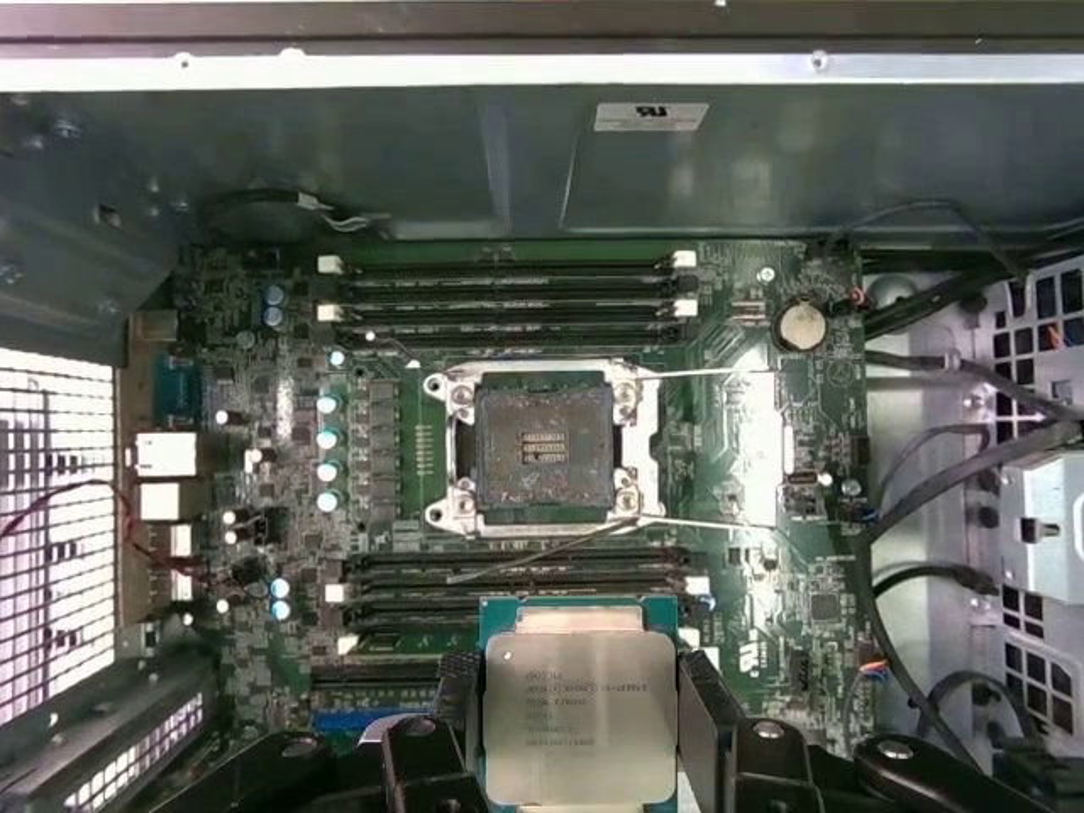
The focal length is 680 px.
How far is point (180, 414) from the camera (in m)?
0.28
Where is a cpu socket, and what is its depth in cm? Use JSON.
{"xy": [547, 439], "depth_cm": 28.9}
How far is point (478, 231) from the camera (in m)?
0.28
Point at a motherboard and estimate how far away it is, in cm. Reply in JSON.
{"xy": [427, 414], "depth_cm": 29.0}
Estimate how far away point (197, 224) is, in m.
0.25
